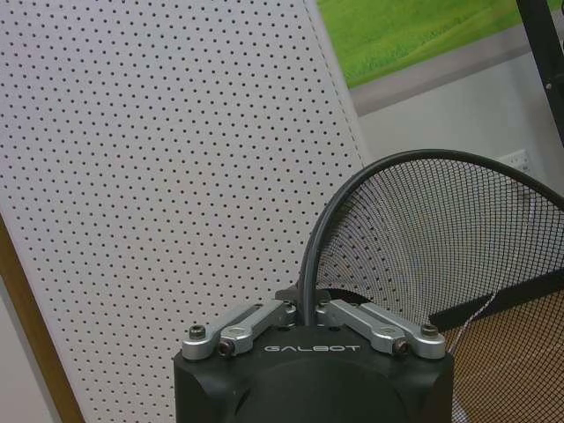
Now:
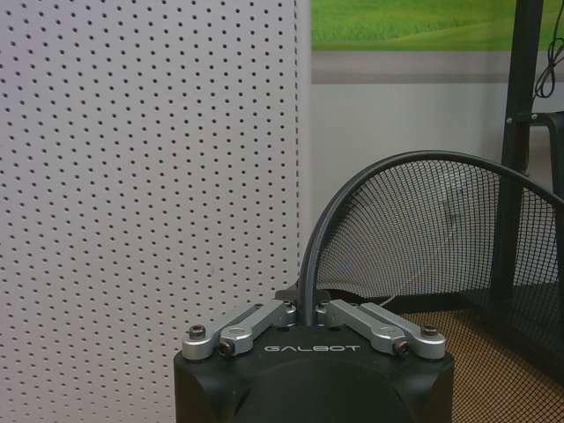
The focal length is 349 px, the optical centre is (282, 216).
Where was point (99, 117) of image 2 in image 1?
[205, 221]
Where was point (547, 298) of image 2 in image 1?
out of view
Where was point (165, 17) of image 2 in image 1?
[233, 125]
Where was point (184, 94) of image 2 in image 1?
[266, 179]
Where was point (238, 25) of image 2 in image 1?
[292, 109]
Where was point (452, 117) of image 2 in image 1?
[487, 103]
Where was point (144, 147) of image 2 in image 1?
[246, 232]
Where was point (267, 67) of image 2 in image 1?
[325, 133]
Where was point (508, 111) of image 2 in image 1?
[544, 77]
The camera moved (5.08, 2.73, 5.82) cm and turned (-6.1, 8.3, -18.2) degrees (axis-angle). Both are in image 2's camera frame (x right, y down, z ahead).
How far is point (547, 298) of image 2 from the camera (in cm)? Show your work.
Same point in image 1: out of view, so can't triangulate
Depth by eye ≈ 97.4 cm
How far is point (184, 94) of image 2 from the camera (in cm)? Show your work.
Same point in image 1: (266, 179)
Lens distortion: small
Without the rotation = (266, 179) rotated by (6.1, -8.3, 18.2) degrees = (234, 129)
Shift in x = 234 - 184 = 50 px
Pixels from centre = 234 - 282 = -48 px
Depth = (focal length × move right - pixels from centre × move ahead) / shift = (349 × 5.08 - (-48) × 5.82) / 50 = (1772.92 - (-279.36)) / 50 = 2052.28 / 50 = 41.0 cm
